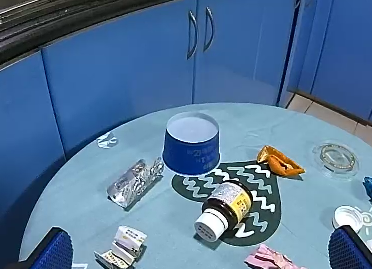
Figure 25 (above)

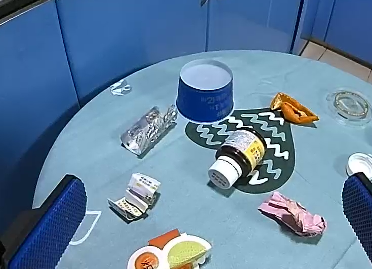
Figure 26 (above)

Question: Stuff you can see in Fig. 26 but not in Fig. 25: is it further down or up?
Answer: down

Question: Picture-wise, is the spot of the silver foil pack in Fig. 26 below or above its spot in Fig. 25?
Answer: above

